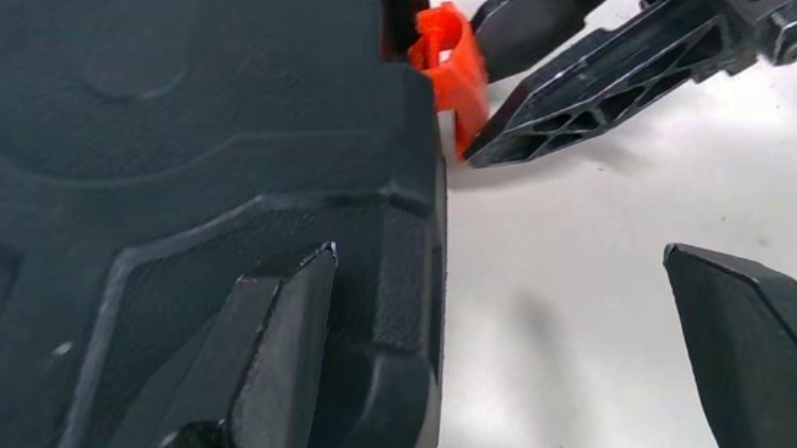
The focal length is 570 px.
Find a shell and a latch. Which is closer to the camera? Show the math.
Shell: at (195, 100), depth ~ 12.4 cm
Latch: at (444, 74), depth ~ 15.1 cm
Comparison: 12.4 < 15.1
Answer: shell
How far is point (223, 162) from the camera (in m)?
0.115
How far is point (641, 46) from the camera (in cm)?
14.3
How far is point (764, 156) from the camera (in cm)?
20.0
